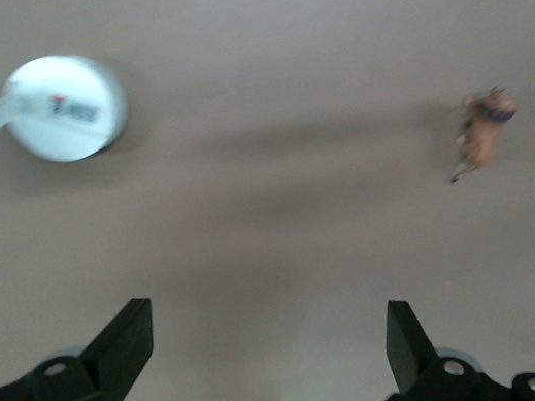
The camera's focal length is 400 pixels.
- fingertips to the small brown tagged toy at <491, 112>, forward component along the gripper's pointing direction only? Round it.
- Approximately 0.31 meters
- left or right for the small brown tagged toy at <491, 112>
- Right
